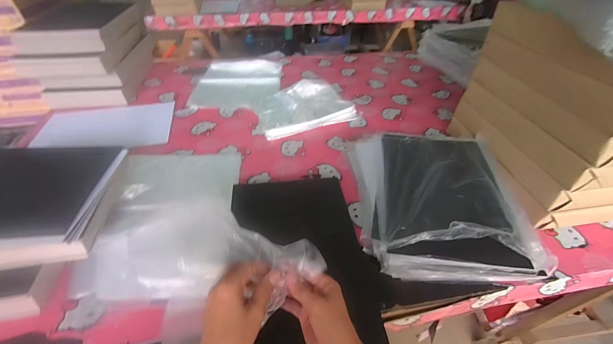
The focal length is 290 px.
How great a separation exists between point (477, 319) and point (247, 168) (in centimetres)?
134.0

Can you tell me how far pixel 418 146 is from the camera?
77.5 cm

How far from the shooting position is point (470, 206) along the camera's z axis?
1.984 ft

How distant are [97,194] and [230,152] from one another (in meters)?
0.350

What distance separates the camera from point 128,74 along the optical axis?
1090mm

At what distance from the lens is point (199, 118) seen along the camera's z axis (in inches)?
38.39

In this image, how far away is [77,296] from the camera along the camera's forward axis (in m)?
0.501

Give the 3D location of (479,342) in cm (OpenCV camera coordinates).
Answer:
(75.9, 75.3, 125.4)

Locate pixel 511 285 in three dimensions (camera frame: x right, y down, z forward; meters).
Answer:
(0.389, 0.215, 0.540)

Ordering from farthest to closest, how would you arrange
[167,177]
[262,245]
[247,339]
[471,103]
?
[471,103] → [167,177] → [262,245] → [247,339]

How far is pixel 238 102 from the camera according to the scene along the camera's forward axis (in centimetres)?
104.4

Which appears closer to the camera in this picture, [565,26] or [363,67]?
[565,26]

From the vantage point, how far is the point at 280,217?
0.629m

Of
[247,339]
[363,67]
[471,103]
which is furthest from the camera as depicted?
[363,67]

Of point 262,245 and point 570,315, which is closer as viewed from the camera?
point 262,245

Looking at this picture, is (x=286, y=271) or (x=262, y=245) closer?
(x=286, y=271)

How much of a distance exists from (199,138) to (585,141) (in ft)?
3.020

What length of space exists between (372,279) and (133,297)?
1.403 ft

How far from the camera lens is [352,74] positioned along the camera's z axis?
1.275 metres

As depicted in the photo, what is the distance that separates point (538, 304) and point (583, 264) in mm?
711

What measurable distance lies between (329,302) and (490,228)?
0.369 metres

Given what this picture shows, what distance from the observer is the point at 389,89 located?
45.28 inches

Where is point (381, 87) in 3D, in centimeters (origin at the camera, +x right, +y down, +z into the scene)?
(30.6, -34.5, 115.9)
